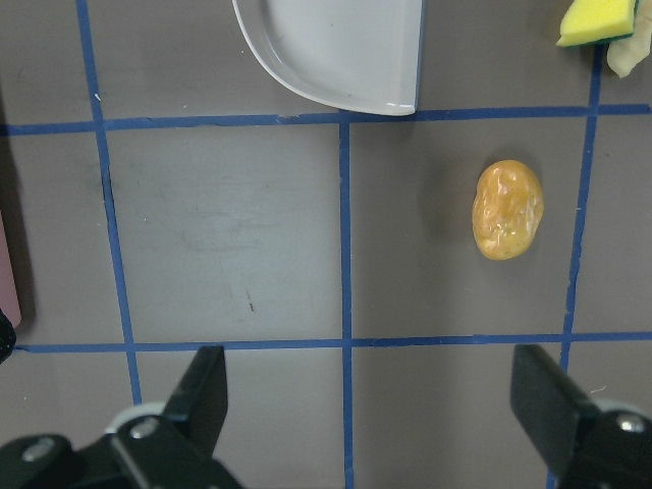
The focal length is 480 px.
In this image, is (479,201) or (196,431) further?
(479,201)

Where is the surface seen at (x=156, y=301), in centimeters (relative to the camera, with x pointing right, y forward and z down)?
(-19.0, 50.8, 6.2)

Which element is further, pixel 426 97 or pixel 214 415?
pixel 426 97

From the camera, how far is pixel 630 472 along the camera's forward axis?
0.087 metres

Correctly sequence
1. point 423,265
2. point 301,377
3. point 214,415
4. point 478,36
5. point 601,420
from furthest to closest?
point 301,377, point 423,265, point 478,36, point 214,415, point 601,420

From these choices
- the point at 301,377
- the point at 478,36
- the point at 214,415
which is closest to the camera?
the point at 214,415

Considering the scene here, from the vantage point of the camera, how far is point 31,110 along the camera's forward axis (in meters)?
0.462

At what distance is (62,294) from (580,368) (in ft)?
1.860

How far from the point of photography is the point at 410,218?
1.589 feet

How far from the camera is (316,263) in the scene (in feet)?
1.630

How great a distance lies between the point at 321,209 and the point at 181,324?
19.7 cm

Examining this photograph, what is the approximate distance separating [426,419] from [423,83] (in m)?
0.363

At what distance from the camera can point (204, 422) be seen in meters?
0.114

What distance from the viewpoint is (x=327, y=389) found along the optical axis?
532 mm

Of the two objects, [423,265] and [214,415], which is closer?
[214,415]

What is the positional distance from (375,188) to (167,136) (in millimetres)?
211

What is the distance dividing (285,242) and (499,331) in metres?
0.248

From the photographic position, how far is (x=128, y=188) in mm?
479

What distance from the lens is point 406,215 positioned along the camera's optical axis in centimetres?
48.4

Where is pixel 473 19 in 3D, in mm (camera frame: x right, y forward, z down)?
(128, 439, -206)

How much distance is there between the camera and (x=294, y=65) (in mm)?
449

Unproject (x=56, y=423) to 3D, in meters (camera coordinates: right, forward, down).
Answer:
(-0.319, 0.545, 0.208)

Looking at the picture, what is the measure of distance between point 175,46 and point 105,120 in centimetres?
10.0
